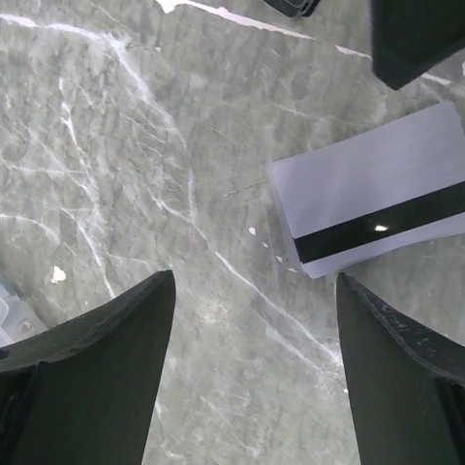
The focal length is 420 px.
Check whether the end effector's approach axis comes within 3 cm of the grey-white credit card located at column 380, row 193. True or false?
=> false
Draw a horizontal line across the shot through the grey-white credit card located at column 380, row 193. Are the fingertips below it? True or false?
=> true
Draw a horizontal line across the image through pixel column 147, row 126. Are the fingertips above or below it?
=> below
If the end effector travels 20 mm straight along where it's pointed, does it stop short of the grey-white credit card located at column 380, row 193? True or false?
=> true
